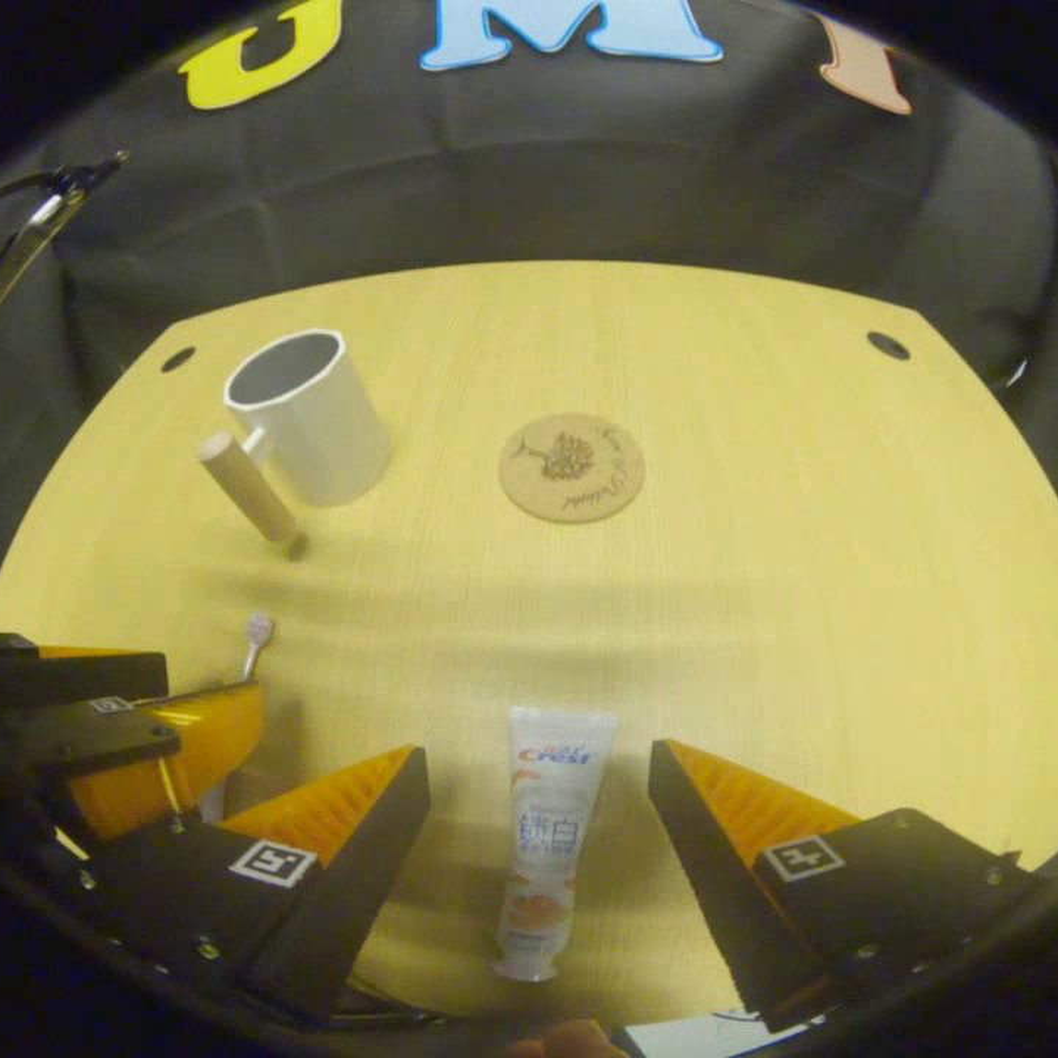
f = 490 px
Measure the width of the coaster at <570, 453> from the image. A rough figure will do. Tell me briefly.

My estimate is 9 cm.

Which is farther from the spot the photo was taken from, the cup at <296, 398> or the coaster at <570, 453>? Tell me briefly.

The coaster sits farther back.

